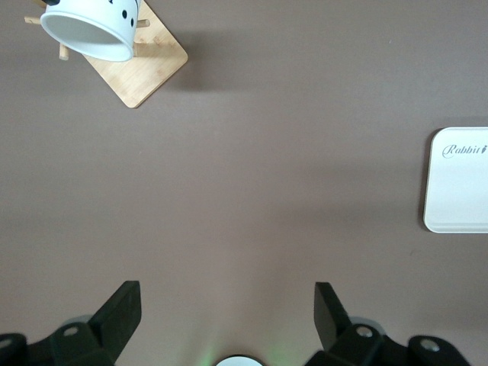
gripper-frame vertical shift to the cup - 23.1 cm up
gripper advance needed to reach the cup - 20.5 cm
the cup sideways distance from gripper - 18.6 cm left
